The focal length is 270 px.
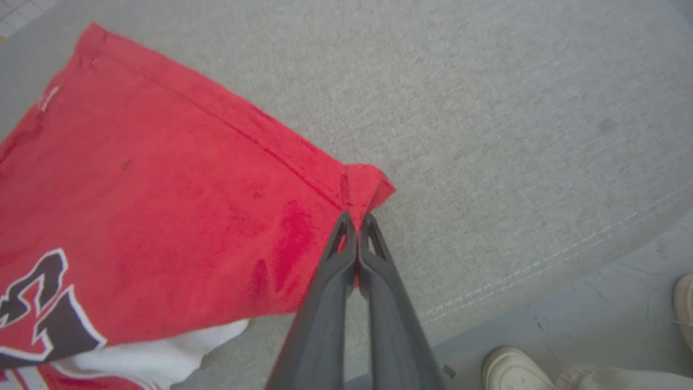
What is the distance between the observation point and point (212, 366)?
15.4 cm

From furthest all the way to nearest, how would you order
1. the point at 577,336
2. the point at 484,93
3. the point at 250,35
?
1. the point at 577,336
2. the point at 250,35
3. the point at 484,93

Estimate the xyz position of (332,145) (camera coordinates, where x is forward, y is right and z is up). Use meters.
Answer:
(0.164, -0.009, 0.030)

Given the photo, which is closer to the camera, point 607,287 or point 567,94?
point 567,94

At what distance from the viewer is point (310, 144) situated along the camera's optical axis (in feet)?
0.54

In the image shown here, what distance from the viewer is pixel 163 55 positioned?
197 mm

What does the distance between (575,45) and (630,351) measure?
0.48 m

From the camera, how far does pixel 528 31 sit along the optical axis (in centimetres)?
16.6

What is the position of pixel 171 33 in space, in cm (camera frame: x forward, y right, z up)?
(21.1, -14.3, 13.1)

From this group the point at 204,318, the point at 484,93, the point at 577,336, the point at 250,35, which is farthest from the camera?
the point at 577,336

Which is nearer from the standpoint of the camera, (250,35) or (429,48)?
(429,48)

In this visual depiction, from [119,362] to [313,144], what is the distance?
6.07 inches

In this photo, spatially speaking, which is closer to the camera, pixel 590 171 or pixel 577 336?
pixel 590 171

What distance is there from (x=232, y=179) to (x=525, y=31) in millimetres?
206

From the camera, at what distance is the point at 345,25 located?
18.4 centimetres

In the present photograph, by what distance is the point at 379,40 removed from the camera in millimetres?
178

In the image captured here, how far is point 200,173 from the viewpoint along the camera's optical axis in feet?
0.54

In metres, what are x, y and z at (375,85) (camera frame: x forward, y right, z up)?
(0.170, 0.018, 0.069)

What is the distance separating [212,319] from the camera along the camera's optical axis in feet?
0.45

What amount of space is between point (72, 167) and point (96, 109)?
47 mm

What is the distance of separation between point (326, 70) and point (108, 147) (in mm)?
163

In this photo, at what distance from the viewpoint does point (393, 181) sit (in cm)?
15.7

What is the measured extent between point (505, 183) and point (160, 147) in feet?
0.70
